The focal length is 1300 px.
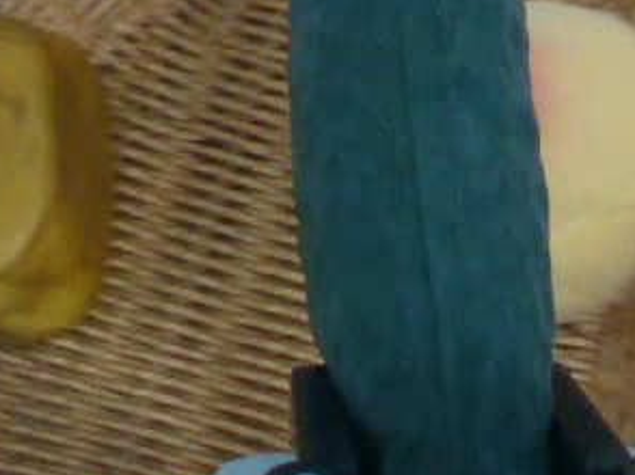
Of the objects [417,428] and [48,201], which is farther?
[48,201]

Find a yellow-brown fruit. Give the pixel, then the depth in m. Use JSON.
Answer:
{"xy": [3, 175], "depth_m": 0.326}

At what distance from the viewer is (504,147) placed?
0.178 meters

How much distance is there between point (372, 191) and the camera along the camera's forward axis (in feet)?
0.575

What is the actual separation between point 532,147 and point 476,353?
0.031 metres

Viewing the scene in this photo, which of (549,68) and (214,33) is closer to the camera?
(549,68)

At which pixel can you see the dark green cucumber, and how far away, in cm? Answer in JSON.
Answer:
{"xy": [417, 186], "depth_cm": 17.3}

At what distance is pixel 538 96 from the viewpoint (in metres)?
0.289

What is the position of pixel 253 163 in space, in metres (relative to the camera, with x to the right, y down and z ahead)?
(-0.018, -0.021, 0.374)

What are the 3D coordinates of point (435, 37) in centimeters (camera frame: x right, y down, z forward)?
(1.6, -2.7, 17.9)

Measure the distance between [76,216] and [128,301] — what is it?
0.132 ft

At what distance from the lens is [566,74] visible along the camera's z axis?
29.2cm

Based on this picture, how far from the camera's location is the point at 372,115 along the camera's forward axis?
7.00 inches

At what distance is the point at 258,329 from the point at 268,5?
10.0cm

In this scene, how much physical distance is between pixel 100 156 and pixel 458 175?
0.199 metres

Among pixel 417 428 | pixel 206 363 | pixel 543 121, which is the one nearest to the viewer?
pixel 417 428

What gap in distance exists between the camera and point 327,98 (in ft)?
0.599

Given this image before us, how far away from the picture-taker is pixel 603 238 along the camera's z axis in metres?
0.294

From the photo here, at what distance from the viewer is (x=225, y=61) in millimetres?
387
